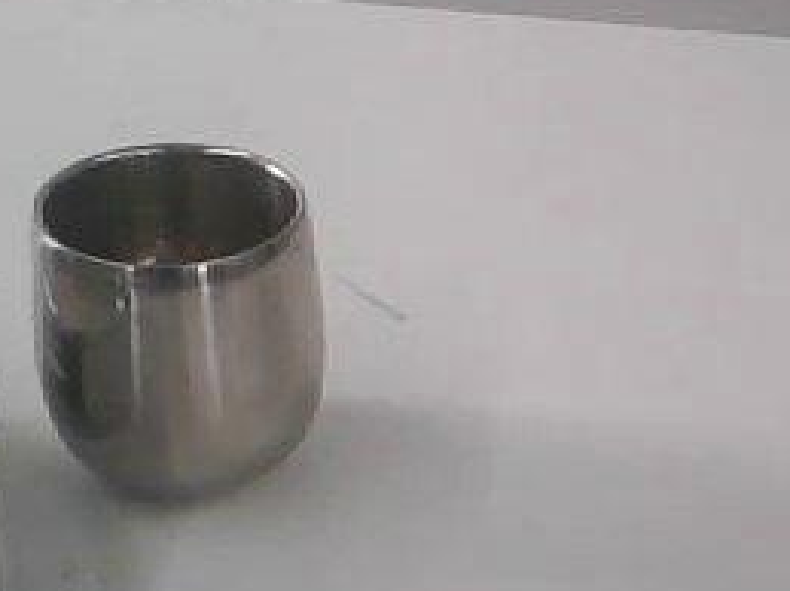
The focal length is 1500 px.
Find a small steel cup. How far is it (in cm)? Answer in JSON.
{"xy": [181, 345], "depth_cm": 38.5}
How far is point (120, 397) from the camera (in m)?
0.393
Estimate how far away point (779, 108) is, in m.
0.672
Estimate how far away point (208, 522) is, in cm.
42.0
